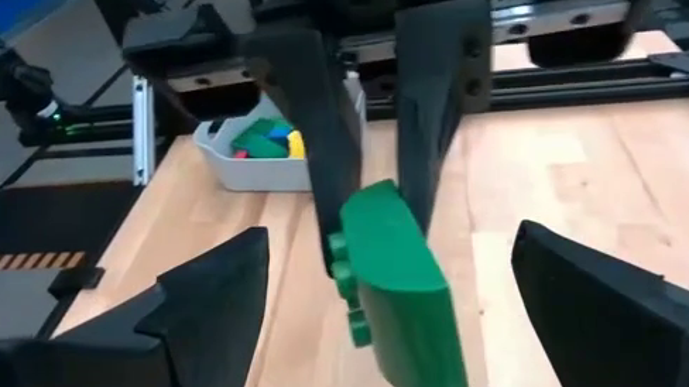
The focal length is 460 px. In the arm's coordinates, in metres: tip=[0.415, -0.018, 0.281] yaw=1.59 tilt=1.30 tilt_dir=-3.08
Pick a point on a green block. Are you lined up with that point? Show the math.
Green block: at (403, 319)
Spot straight below the gripper: (396, 246)
Error right in the image: about 0.000 m
Error up in the image: about -0.018 m
Image right, in the arm's axes = (cos(yaw), sin(yaw)) = (cos(1.59), sin(1.59)) = (-0.019, 1.000)
Image up, in the arm's axes = (-sin(yaw), cos(yaw)) = (-1.000, -0.019)
Move = error right * image right + error up * image up = 0.000 * (-0.019, 1.000) + (-0.018) * (-1.000, -0.019) = (0.018, 0.000) m
New position = tip + move = (0.415, -0.018) + (0.018, 0.000) = (0.433, -0.018) m
Distance to move = sqrt(0.018^2 + 0.000^2) = 0.018 m
Lined up (within 0.02 m)? 0.018 < 0.02, so yes
